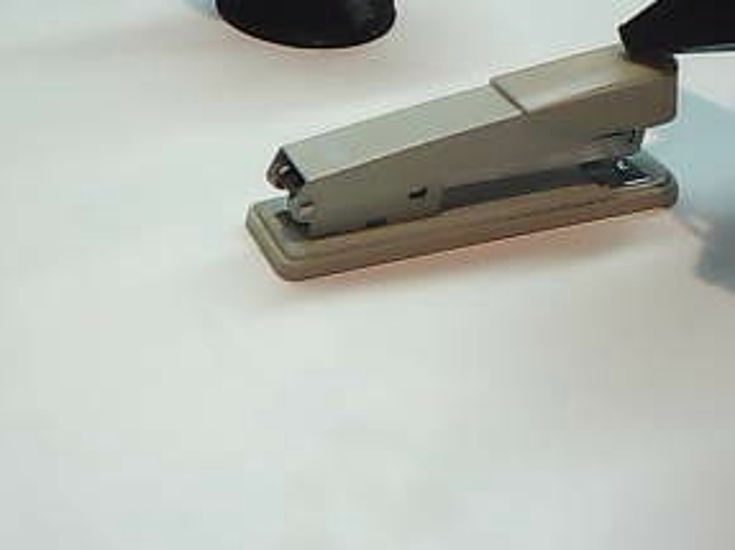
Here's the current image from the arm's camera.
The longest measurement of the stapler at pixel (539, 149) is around 14.8 cm.
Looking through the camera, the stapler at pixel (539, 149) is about 39.1 cm away.
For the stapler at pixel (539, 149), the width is 5.1 cm.
